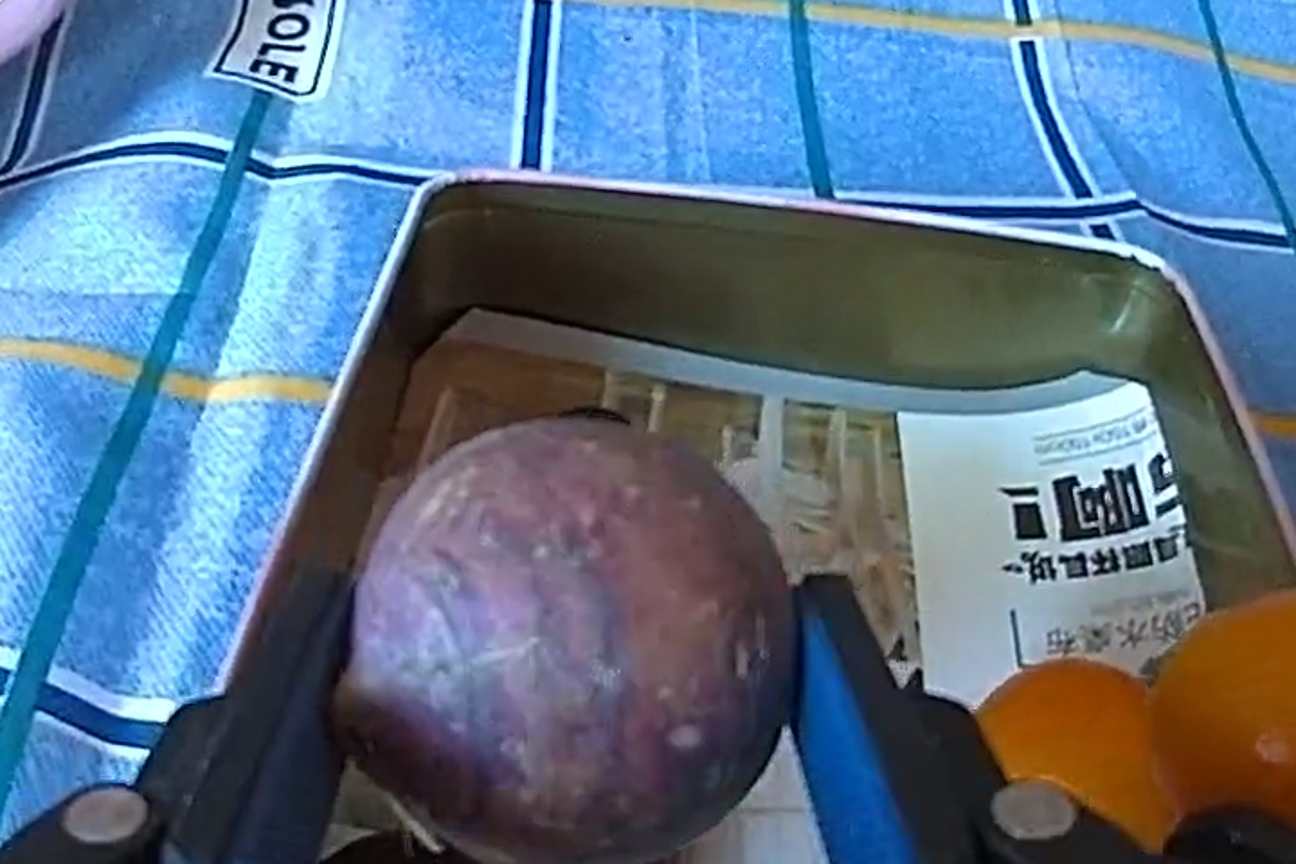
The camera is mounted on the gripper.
The camera's distance to the purple round fruit at (x=576, y=665) comes out to 9.6cm.
The breadth of the purple round fruit at (x=576, y=665) is about 4.4cm.
